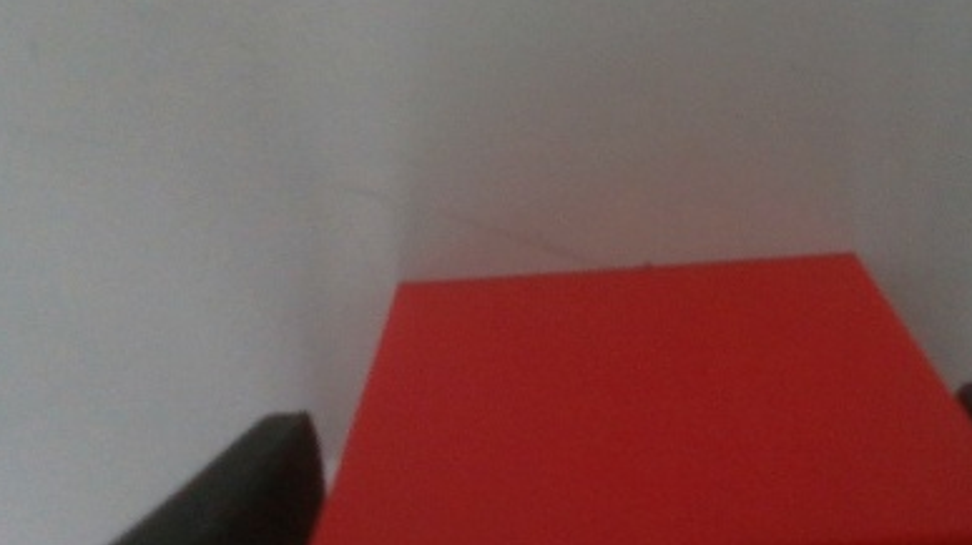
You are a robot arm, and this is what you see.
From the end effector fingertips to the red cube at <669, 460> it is 3.1 cm.
